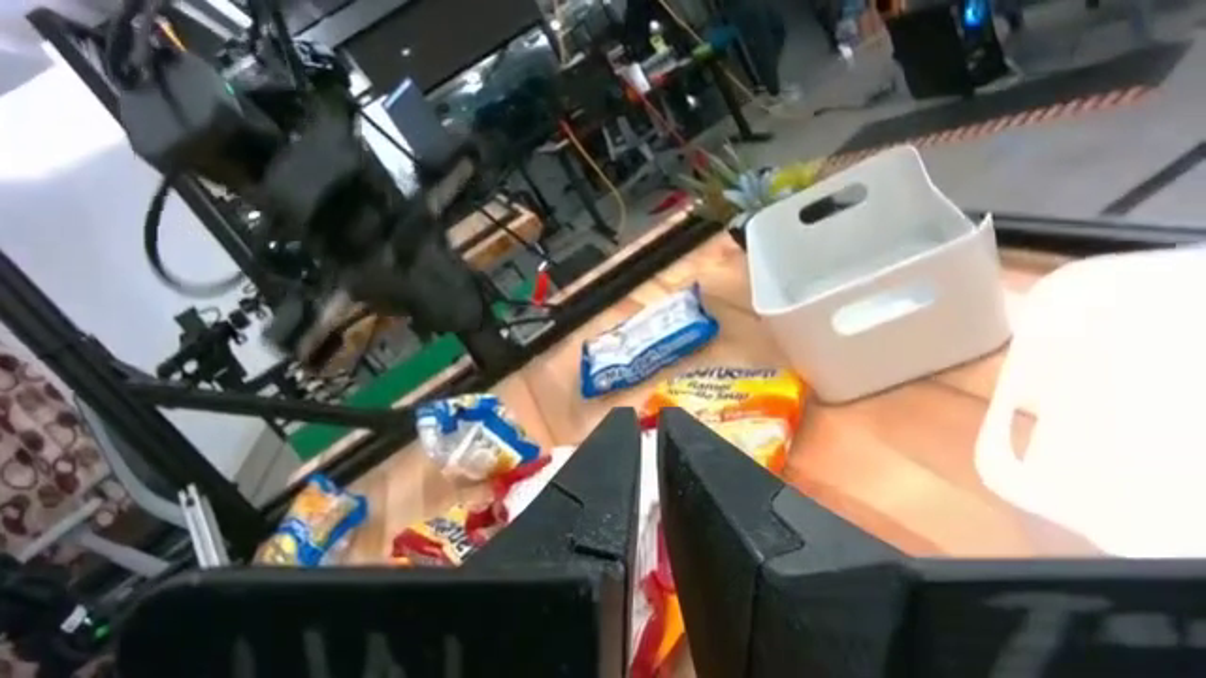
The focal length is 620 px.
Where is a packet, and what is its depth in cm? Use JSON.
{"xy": [671, 328], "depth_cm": 55.3}
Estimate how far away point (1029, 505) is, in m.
0.19
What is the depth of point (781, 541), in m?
0.06
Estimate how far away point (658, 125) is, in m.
4.10
